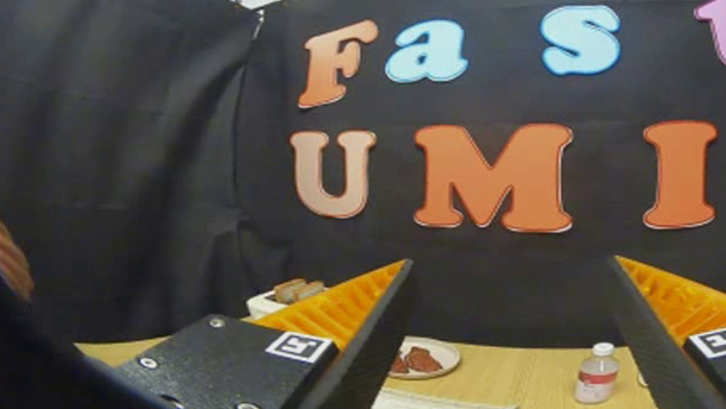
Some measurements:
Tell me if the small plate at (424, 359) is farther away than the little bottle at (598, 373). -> Yep
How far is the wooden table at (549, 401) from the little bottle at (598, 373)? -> About 17.1 centimeters
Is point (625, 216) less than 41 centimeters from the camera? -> Nope
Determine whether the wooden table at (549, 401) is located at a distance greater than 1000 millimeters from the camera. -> Nope
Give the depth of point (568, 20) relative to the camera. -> About 67.2 centimeters
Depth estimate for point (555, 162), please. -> About 71.8 centimeters
